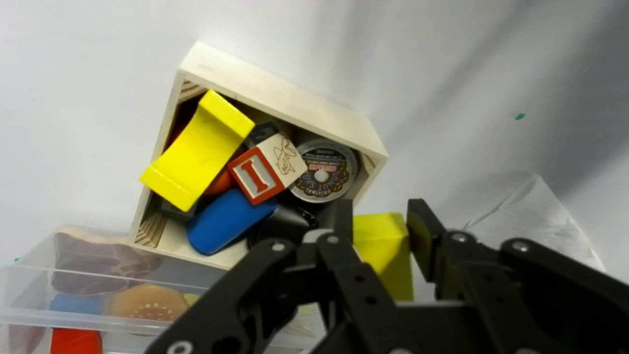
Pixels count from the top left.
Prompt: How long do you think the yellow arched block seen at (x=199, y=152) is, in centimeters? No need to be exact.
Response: Approximately 6 cm.

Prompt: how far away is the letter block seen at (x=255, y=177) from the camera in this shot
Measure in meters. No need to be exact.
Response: About 0.22 m.

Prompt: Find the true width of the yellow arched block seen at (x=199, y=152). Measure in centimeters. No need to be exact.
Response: Something like 3 cm.

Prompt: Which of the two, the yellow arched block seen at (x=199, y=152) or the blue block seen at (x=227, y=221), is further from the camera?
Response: My answer is the blue block.

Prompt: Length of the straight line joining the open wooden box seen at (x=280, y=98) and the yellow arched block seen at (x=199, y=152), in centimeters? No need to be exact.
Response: I'd say 6 cm.

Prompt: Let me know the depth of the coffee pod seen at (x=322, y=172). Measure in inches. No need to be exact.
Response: That's 10 in.

